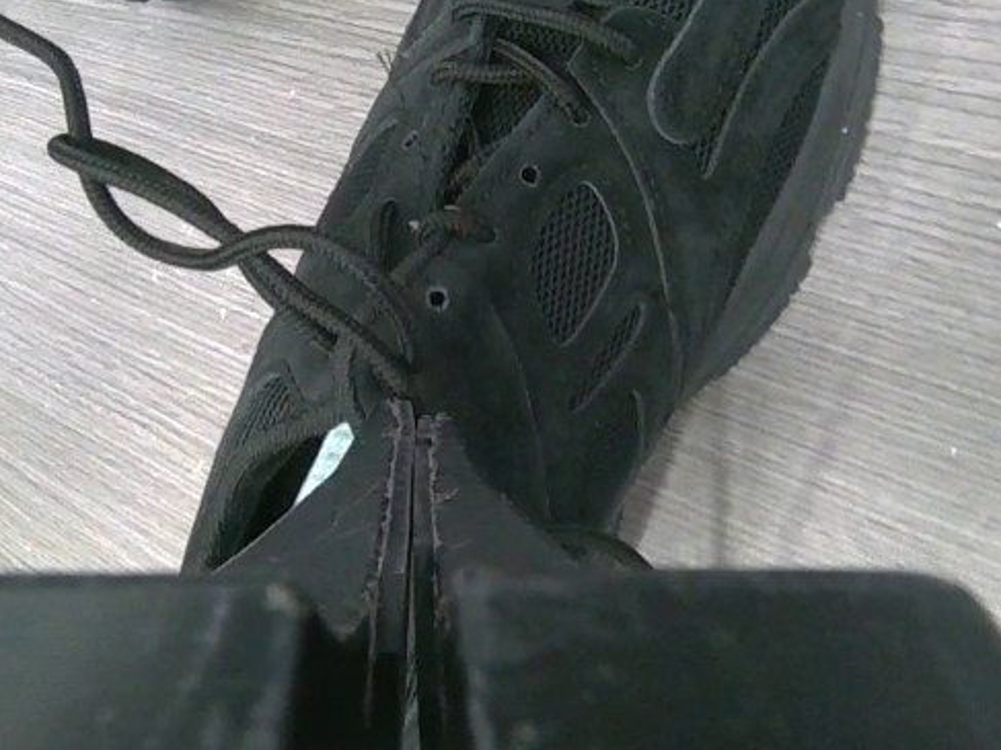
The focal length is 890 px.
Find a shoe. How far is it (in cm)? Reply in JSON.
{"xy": [588, 194], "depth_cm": 17.2}
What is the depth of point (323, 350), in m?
0.171
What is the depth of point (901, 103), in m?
0.211
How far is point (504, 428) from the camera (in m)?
0.167
